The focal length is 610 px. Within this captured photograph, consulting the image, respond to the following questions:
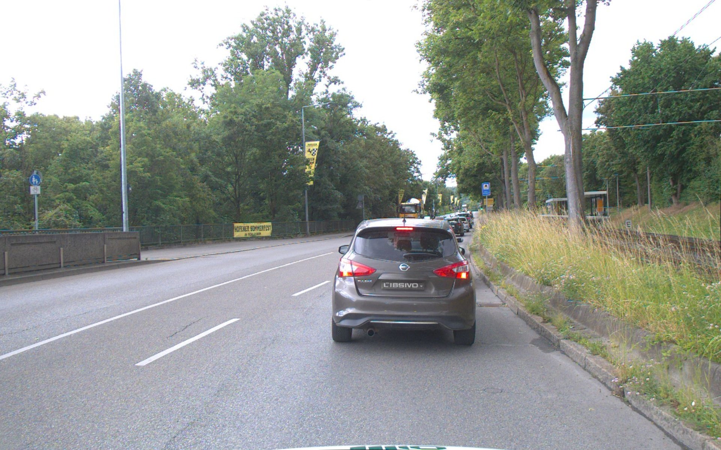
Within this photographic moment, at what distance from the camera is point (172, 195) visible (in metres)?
35.6

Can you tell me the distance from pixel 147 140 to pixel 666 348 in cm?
3216

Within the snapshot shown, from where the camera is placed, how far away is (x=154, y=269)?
18.5m

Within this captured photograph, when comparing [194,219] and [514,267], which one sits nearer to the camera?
[514,267]

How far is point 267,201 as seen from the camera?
5162 centimetres

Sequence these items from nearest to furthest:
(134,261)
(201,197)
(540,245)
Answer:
(540,245) → (134,261) → (201,197)

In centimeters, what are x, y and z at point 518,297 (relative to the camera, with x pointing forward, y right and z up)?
(1006, 253, -121)

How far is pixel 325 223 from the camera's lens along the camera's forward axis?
184 feet

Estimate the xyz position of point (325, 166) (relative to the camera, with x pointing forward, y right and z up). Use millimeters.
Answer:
(63303, -4330, 5484)

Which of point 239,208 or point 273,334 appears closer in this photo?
point 273,334

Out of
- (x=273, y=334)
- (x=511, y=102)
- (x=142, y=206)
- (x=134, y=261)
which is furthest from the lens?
(x=142, y=206)

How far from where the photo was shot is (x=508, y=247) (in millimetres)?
15003

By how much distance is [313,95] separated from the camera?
222 feet

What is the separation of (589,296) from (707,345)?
306 centimetres

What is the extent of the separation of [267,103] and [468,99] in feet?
82.2

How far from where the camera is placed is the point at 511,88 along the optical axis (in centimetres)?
2337

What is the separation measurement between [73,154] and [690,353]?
30.4m

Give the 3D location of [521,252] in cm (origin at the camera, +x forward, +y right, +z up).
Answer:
(1196, 306, -58)

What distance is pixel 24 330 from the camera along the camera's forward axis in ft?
27.4

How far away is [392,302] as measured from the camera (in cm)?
692

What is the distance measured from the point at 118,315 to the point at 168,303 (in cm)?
154

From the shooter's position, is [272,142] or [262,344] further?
[272,142]

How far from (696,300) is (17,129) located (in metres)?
35.8
